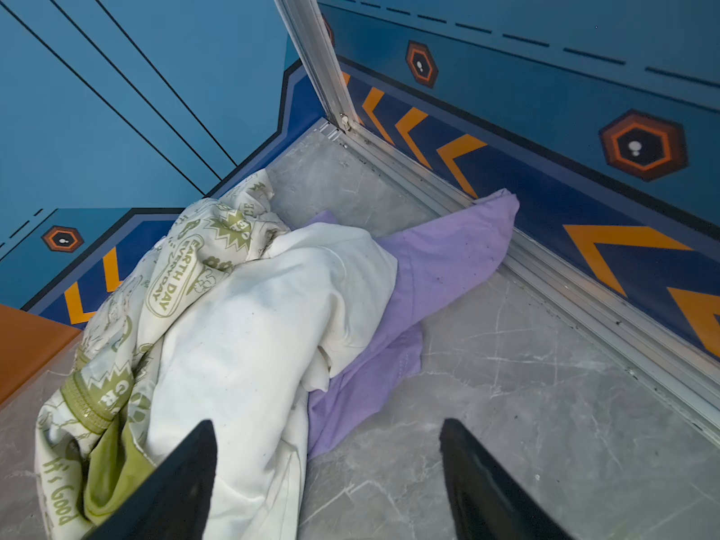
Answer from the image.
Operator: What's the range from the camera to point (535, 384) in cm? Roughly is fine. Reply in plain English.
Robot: Seen from the camera, point (535, 384) lies at a depth of 26 centimetres.
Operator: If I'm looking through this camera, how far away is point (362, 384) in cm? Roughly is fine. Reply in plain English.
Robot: The z-distance from the camera to point (362, 384) is 27 centimetres.
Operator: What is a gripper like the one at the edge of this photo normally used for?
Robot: Grasping and moving objects.
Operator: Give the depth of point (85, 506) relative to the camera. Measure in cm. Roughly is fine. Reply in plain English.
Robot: Point (85, 506) appears at a camera distance of 20 centimetres.
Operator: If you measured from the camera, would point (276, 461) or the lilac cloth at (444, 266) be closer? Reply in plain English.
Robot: Between point (276, 461) and the lilac cloth at (444, 266), the lens is nearest to point (276, 461).
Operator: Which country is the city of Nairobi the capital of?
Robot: Nairobi is the capital of Kenya.
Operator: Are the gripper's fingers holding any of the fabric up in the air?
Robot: No, they aren't.
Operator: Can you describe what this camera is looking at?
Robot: A heap of crumpled fabric, in white, purple and a green-and-cream print, lies on a grey marbled floor in a corner. Blue panels with orange arrow shapes and hexagon symbols stand around it, with metal framing along one side. Two dark gripper fingers show at the bottom of the view.
